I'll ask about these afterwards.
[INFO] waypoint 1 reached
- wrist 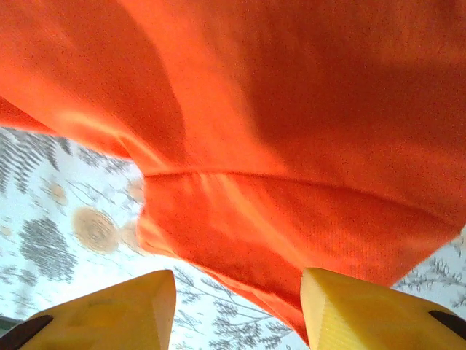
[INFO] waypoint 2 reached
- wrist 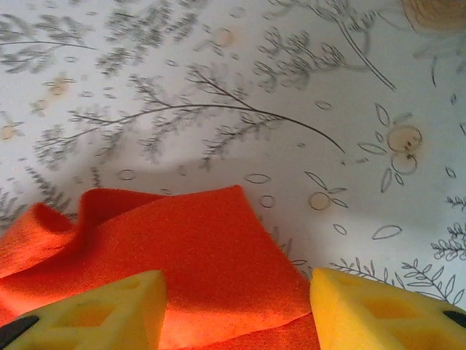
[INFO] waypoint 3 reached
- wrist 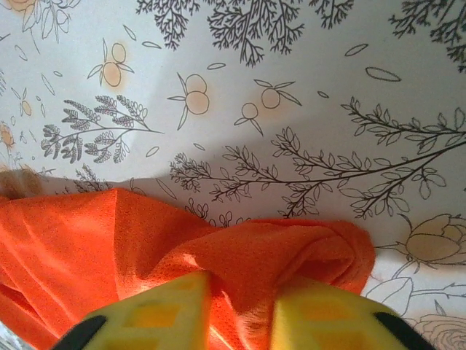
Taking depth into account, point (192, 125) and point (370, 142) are 65 millimeters apart.
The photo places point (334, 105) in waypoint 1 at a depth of 140 millimeters.
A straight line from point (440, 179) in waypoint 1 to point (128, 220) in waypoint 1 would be 193 millimeters long.
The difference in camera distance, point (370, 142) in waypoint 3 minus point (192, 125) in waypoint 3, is -31 millimeters.
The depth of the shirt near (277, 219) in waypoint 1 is 155 millimeters.
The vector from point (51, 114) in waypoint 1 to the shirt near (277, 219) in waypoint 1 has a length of 139 millimeters.
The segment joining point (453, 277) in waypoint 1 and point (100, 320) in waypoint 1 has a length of 179 millimeters.
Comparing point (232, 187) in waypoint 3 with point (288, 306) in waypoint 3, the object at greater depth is point (232, 187) in waypoint 3.
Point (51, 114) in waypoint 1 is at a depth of 159 millimeters.
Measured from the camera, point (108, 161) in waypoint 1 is 195 millimeters away.
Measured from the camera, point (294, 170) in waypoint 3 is 99 millimeters away.
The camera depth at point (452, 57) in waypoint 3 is 67 millimeters.
